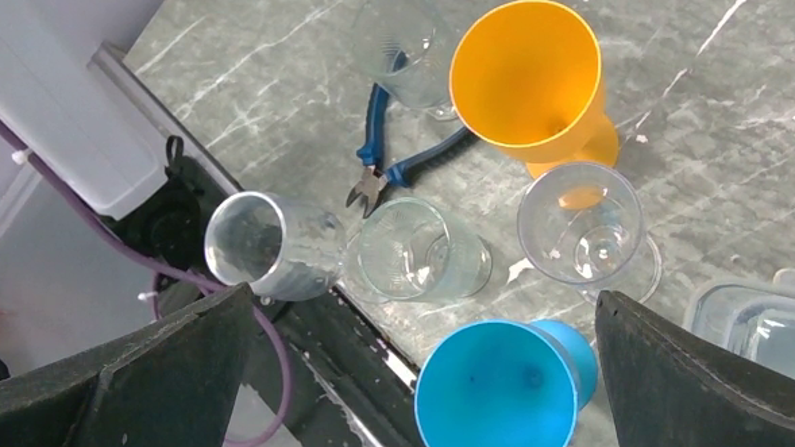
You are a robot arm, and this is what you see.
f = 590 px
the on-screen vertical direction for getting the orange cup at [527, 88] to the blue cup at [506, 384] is down
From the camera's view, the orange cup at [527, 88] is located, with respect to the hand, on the right.
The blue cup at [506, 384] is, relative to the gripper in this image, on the right.
